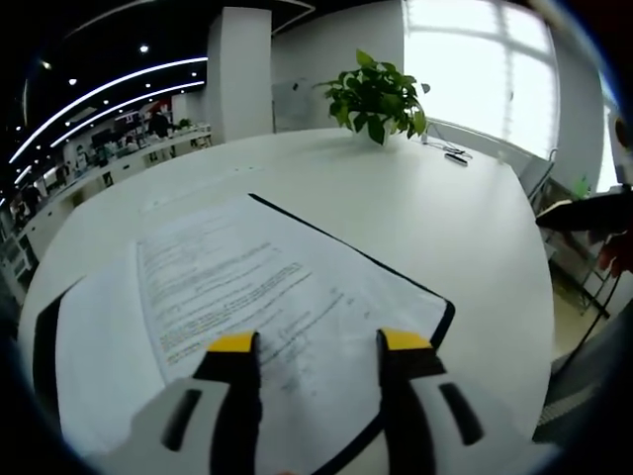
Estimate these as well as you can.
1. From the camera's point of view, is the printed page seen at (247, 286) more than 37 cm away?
No.
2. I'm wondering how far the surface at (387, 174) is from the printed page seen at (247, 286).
Straight line: 36.9 cm.
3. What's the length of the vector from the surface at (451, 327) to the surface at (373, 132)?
61.2 cm
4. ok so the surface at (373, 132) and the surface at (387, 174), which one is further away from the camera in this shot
The surface at (373, 132) is the farther one.
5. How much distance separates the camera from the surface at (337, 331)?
Roughly 12.2 cm.
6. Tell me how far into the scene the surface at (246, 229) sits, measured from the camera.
It's about 22.4 cm away.
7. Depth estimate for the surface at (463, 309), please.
14.0 cm, roughly.
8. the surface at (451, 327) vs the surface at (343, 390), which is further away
The surface at (451, 327) sits farther back.
